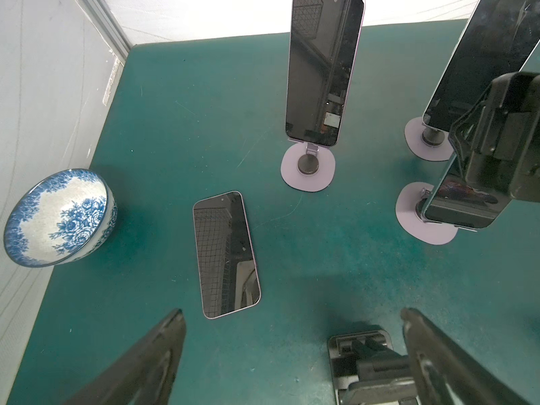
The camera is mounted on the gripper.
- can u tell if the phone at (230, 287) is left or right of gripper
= left
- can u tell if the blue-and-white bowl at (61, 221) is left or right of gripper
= left
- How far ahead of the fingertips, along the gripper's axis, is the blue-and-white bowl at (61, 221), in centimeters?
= 20.1
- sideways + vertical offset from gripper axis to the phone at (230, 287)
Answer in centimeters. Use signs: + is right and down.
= -7.7, 13.1
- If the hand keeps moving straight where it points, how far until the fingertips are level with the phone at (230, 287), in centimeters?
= 13.7
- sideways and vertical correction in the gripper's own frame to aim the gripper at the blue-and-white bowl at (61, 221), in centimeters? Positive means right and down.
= -31.9, 8.4
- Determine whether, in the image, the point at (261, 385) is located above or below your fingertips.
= below
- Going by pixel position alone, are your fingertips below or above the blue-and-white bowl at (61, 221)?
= below
